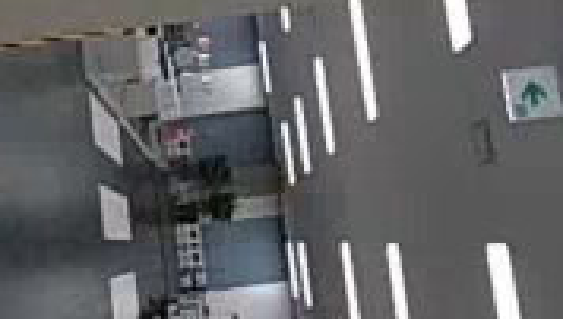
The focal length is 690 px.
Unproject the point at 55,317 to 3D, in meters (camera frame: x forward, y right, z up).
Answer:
(4.382, -1.504, -1.053)

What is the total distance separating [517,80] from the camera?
3.177 meters

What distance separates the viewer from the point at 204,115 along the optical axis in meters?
11.824

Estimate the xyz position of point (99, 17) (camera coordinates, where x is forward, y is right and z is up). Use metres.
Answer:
(2.674, -0.731, 0.570)

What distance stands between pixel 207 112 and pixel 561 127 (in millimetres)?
8907

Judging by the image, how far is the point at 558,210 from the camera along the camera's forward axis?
3487 millimetres

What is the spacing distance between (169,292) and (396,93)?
676.3 centimetres

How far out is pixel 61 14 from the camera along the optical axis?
257.5 cm

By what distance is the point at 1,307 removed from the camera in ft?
10.929

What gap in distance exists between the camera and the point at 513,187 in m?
3.930

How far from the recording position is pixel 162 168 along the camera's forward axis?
11.791 metres

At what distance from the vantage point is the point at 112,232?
705.5 centimetres

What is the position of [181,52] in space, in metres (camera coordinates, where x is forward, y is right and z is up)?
(11.398, -1.696, 1.798)

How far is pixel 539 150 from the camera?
3.580m

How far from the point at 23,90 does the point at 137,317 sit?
168.60 inches

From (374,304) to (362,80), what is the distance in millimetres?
2478
